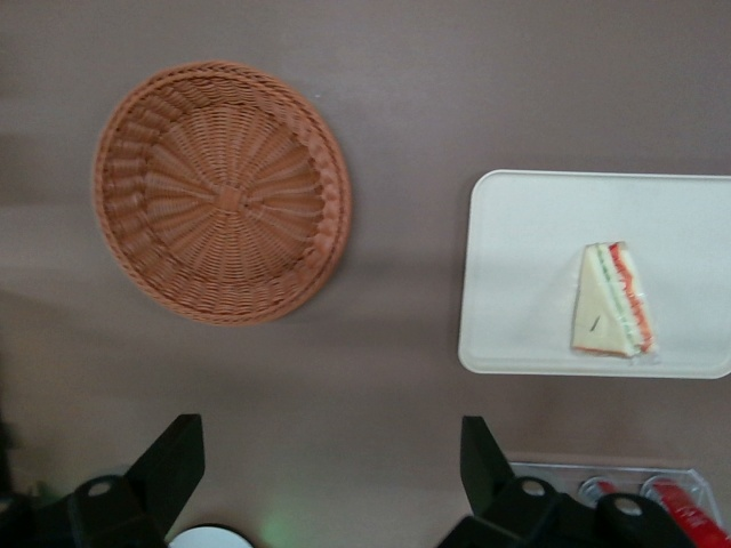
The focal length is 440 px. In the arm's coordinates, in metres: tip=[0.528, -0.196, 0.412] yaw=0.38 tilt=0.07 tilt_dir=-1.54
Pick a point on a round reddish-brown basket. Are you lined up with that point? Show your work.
Round reddish-brown basket: pixel (222, 185)
Where the gripper would land: (364, 247)
Gap right in the picture ≈ -0.169 m
Gap up in the picture ≈ 0.081 m
Picture right, in the arm's axes = (cos(yaw), sin(yaw)) = (cos(0.38), sin(0.38)) = (0.929, 0.371)
Picture up, in the arm's axes = (-sin(yaw), cos(yaw)) = (-0.371, 0.929)
Move = gap right * picture right + gap up * picture up = -0.169 * (0.929, 0.371) + 0.081 * (-0.371, 0.929) = (-0.187, 0.013) m
Goal = tip + move = (0.528, -0.196) + (-0.187, 0.013) = (0.341, -0.183) m
Distance to move = sqrt((-0.187)^2 + 0.013^2) = 0.187 m
Lined up (within 0.02 m)? 0.187 >= 0.02, so no
